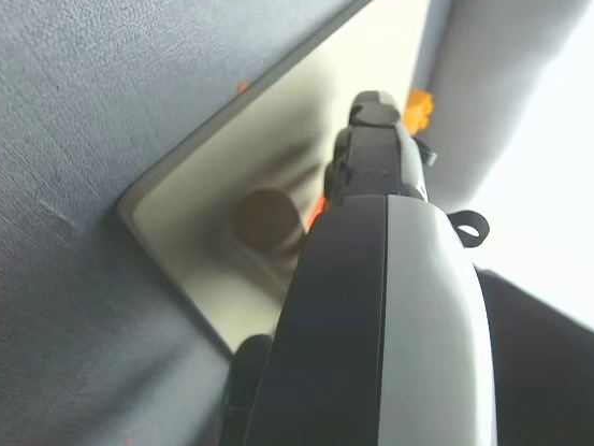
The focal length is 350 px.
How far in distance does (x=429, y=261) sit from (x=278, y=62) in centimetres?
10.2

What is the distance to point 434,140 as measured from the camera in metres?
0.402

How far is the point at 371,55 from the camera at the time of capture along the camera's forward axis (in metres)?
0.184

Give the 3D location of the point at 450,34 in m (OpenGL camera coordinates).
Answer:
(0.139, 0.170, -0.303)

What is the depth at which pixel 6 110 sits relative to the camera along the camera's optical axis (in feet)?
0.235

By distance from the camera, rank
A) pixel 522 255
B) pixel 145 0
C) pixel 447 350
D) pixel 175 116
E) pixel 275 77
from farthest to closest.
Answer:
1. pixel 522 255
2. pixel 275 77
3. pixel 175 116
4. pixel 145 0
5. pixel 447 350

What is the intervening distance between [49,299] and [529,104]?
380mm

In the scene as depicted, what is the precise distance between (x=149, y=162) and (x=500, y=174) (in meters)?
0.399

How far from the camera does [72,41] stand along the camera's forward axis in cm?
7.5

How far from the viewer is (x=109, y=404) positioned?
0.148 m

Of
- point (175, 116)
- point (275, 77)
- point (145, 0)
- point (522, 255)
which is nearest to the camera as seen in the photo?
point (145, 0)

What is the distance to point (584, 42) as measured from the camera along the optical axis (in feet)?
0.822

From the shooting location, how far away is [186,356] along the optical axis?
185mm

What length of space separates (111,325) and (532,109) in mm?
372

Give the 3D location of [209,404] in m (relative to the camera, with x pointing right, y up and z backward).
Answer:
(-0.062, -0.130, -0.250)

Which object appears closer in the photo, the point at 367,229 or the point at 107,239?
the point at 367,229

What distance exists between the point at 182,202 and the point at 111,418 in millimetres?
109

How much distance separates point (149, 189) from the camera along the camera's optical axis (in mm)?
105

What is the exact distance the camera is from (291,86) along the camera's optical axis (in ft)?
0.451

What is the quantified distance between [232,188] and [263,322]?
0.401 ft

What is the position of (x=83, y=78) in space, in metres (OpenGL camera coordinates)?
(-0.048, 0.032, -0.080)

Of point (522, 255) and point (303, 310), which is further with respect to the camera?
point (522, 255)

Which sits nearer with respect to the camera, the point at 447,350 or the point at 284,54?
the point at 447,350
